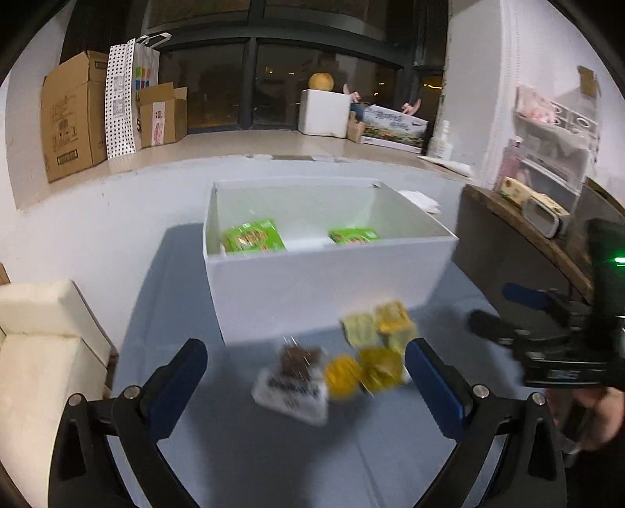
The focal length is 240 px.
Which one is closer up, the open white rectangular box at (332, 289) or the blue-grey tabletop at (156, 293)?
the open white rectangular box
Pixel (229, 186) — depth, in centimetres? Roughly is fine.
approximately 34 centimetres
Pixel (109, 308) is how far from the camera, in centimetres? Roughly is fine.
approximately 54 centimetres
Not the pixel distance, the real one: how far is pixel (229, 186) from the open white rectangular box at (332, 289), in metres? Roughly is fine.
approximately 0.23 metres
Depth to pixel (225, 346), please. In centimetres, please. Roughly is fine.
approximately 25 centimetres
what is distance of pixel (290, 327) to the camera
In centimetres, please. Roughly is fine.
approximately 26 centimetres
